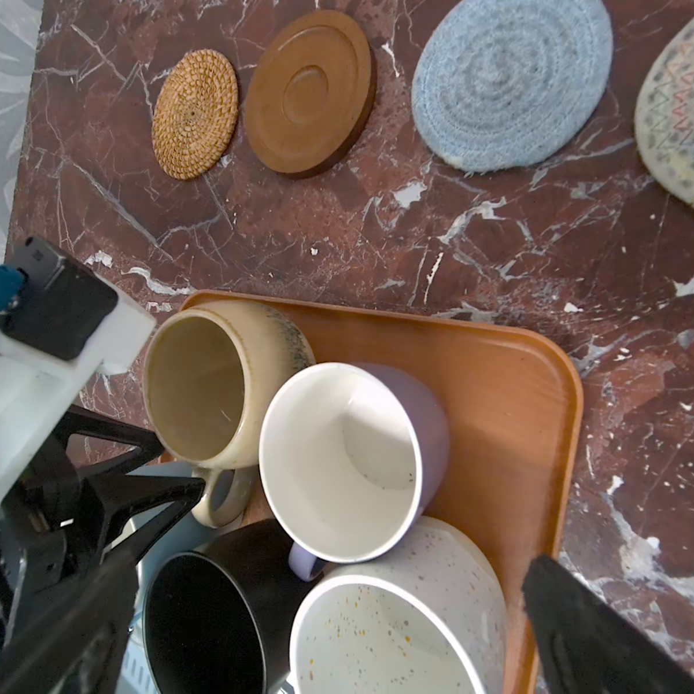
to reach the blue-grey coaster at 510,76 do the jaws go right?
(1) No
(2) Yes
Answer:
2
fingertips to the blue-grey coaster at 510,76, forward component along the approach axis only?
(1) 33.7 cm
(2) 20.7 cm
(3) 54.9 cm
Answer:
2
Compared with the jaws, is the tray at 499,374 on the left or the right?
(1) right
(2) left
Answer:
1
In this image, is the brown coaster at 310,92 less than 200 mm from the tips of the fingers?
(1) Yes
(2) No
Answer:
2
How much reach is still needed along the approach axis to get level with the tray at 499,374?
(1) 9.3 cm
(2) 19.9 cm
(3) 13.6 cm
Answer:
3
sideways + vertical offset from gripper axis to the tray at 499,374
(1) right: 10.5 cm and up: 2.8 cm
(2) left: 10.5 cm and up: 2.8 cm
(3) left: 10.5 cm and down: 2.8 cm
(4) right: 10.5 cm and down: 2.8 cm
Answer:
4
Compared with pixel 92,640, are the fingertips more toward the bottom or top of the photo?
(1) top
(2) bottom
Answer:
1
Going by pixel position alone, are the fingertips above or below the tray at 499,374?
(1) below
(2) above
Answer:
1
